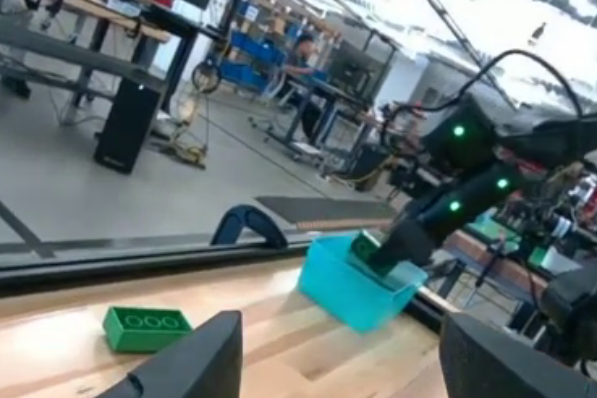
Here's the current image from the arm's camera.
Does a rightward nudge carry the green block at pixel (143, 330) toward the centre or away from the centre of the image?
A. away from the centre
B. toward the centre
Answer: B
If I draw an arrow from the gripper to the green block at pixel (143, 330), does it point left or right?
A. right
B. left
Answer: B
